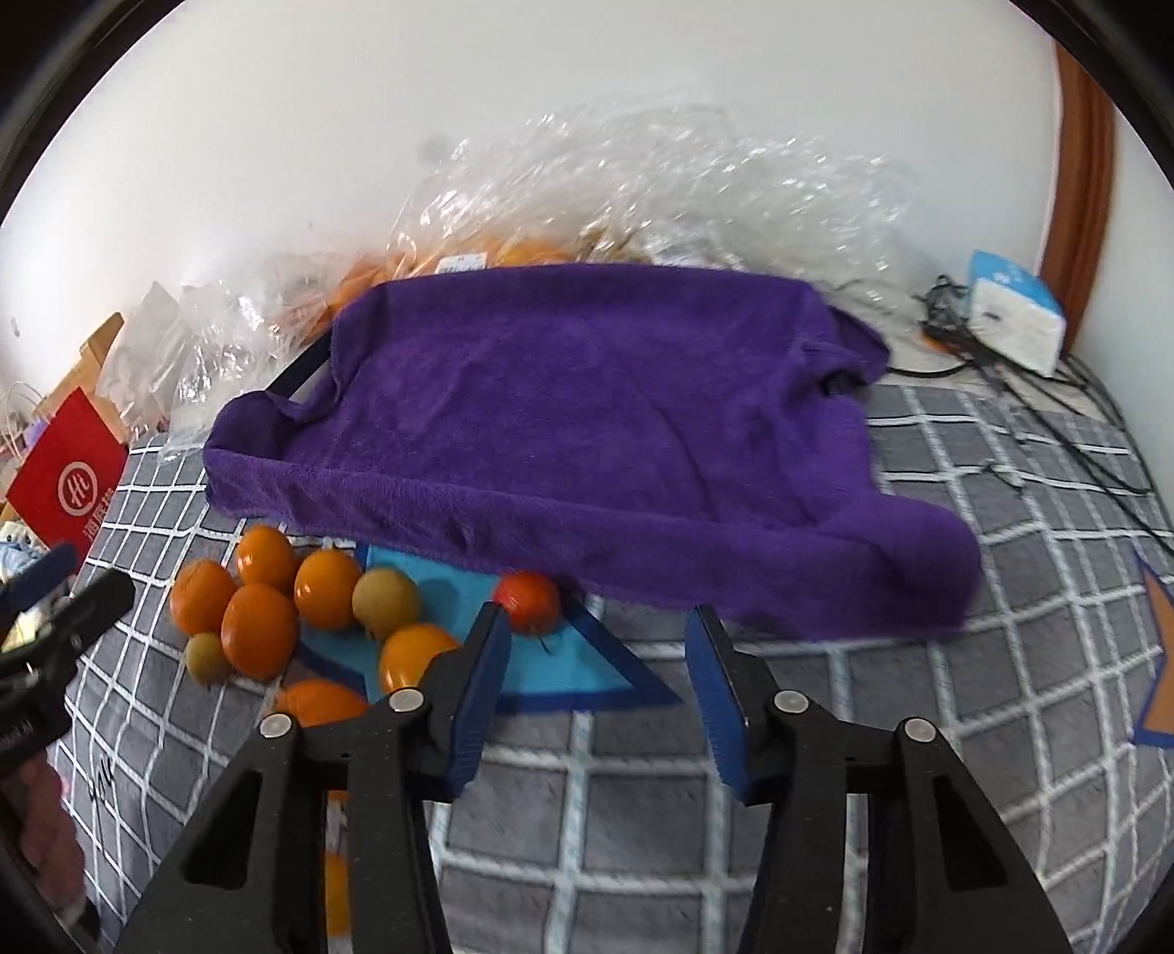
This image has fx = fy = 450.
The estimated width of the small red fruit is 2.3 centimetres.
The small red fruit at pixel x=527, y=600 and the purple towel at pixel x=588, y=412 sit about 10.9 centimetres from each other.
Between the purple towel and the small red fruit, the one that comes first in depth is the small red fruit.
